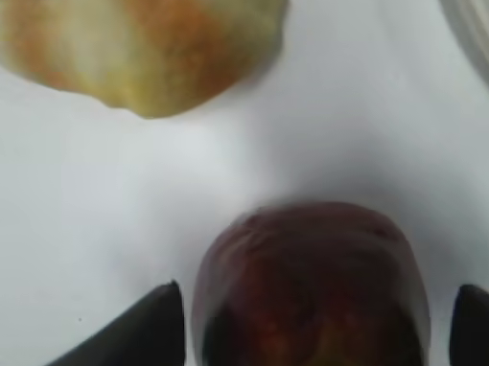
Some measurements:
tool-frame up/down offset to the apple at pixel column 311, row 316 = up: 1.8 cm
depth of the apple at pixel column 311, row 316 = 9.2 cm
